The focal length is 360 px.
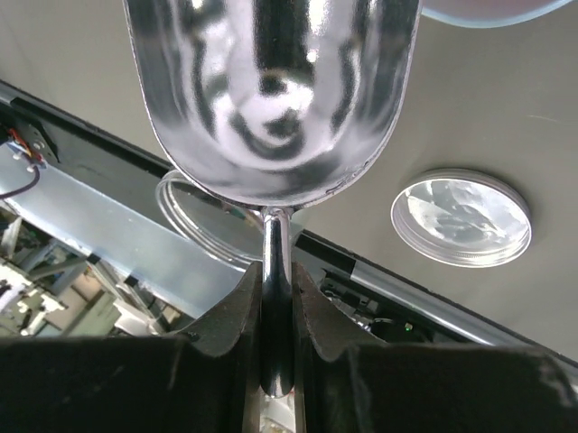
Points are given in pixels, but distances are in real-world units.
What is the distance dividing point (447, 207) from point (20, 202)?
98.1 cm

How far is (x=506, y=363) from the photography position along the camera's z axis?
0.033m

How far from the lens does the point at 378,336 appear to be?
0.374 m

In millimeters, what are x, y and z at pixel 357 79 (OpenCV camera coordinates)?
(20, -41, 104)

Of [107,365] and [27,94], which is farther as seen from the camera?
[27,94]

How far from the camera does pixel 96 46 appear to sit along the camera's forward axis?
0.290 meters

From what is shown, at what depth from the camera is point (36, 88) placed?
0.396 metres

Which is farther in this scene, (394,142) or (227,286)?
(227,286)

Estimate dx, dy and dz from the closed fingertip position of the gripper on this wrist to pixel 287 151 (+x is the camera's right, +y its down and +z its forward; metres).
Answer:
(0.003, -0.042, -0.037)

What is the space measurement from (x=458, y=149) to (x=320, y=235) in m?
0.168

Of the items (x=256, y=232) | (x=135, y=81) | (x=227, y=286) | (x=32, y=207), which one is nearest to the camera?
(x=135, y=81)

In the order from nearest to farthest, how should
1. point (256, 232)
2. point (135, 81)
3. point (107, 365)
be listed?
1. point (107, 365)
2. point (135, 81)
3. point (256, 232)

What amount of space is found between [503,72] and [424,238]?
0.442ft

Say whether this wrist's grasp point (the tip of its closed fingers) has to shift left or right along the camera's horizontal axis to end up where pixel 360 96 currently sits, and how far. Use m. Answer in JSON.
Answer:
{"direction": "right", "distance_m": 0.025}

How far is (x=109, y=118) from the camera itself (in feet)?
1.212

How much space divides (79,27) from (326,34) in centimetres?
28.0

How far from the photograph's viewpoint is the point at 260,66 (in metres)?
0.100

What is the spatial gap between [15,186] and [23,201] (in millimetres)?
90

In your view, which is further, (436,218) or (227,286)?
(227,286)

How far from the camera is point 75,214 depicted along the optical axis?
697 mm

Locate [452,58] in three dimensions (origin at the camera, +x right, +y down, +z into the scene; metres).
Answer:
(0.079, -0.078, 0.169)

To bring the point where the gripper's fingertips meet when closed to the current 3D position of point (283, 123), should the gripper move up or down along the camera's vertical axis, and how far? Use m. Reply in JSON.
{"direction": "up", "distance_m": 0.050}

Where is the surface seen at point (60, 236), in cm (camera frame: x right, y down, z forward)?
(-60.8, 4.6, 93.5)

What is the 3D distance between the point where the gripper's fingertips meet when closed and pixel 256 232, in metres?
0.254

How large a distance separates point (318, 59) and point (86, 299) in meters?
4.387

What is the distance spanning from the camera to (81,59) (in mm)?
313

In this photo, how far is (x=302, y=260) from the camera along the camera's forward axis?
0.395m
